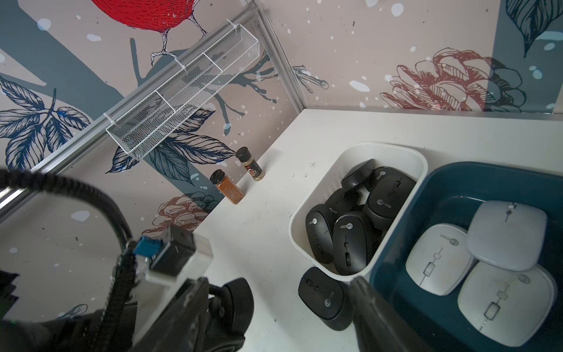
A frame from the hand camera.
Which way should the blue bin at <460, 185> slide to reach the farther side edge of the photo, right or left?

Left.

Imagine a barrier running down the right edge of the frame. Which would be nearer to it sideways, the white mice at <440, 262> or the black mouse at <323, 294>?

The white mice.

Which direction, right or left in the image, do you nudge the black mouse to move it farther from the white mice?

Left.

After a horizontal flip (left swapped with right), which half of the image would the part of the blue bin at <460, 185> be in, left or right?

Left.

